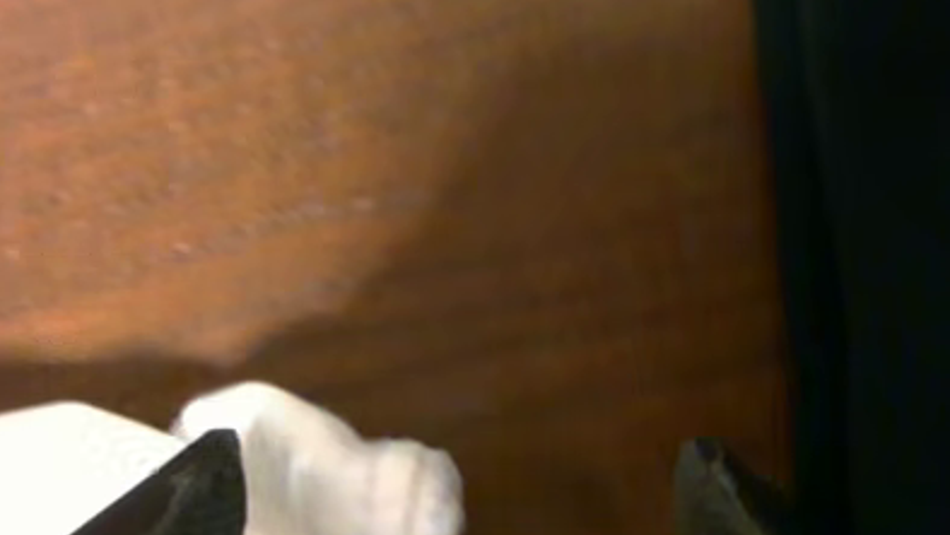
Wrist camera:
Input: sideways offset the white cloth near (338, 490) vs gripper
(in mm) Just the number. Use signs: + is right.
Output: -16
